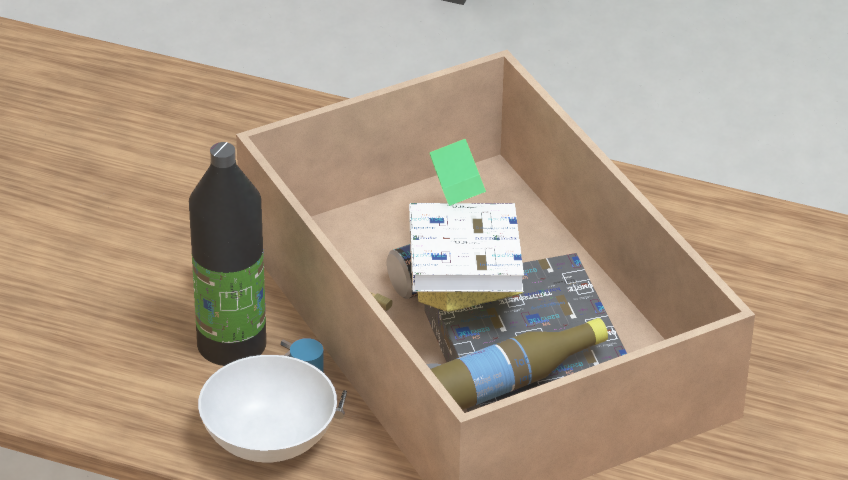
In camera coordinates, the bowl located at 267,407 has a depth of 337 centimeters.
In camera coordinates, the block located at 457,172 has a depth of 350 centimeters.
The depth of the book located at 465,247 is 339 centimeters.
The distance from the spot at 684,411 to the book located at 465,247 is 34 centimeters.
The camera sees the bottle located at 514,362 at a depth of 328 centimeters.
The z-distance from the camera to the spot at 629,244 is 349 centimeters.
